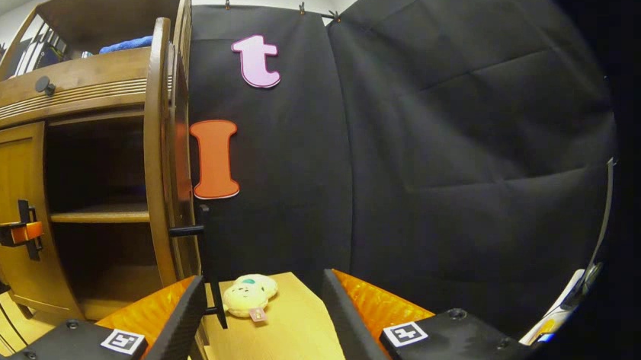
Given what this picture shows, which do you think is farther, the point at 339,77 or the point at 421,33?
the point at 339,77

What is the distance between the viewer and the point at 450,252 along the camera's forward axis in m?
0.487

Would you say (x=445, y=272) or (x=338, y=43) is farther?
(x=338, y=43)

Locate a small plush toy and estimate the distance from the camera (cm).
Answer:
(247, 295), 36.7 cm

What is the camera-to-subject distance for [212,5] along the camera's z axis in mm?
519

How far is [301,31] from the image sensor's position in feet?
2.116

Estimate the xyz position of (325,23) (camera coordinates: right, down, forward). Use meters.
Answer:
(0.058, -0.624, 0.710)

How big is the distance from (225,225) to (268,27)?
66.6 centimetres

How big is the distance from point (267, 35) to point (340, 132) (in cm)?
39.2

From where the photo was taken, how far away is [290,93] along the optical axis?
621 millimetres

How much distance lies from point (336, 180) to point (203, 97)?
0.427m

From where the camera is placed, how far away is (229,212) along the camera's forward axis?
553 millimetres

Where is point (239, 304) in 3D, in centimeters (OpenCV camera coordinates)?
(-12.3, 24.3, 35.2)

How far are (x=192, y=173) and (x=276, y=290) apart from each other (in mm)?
354

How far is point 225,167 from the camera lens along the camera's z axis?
54.8 cm

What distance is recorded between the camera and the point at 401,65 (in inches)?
21.69

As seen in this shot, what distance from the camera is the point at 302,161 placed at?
63.2cm
